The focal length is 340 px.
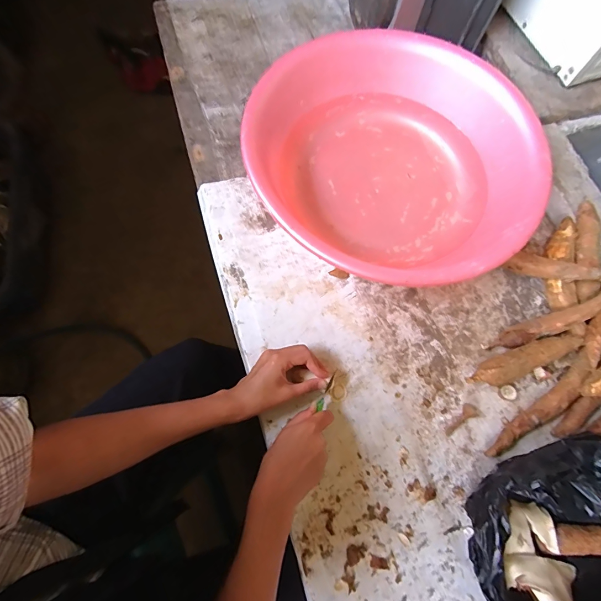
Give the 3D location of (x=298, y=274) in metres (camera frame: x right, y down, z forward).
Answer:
(-0.003, -0.040, 0.518)

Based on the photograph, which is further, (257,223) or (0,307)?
(0,307)

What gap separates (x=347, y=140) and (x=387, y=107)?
0.095m

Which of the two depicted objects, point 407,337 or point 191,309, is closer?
point 407,337

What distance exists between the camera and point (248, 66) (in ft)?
2.113

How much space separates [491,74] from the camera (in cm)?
50.9

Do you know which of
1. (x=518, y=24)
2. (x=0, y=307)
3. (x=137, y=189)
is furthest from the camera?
(x=137, y=189)

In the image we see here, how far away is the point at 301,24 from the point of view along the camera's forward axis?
699 millimetres

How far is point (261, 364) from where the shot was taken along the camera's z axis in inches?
16.63

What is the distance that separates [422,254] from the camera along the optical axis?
0.518 meters

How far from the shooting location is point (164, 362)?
0.556 m

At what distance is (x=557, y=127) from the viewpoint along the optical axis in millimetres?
619

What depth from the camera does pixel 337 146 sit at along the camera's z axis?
57.6 cm

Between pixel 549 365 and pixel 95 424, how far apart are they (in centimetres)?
58.3

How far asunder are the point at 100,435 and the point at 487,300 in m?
0.533

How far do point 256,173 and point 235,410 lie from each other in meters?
0.292

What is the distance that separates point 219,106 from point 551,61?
23.93 inches

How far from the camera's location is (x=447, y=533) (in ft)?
1.361

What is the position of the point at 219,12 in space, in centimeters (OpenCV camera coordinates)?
(-16.4, -58.6, 69.6)

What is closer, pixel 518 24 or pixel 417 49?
pixel 417 49

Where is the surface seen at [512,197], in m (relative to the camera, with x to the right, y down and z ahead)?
(0.294, -0.143, 0.475)

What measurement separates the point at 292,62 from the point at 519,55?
18.40 inches

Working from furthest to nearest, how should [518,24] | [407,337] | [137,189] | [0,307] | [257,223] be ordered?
1. [137,189]
2. [0,307]
3. [518,24]
4. [257,223]
5. [407,337]
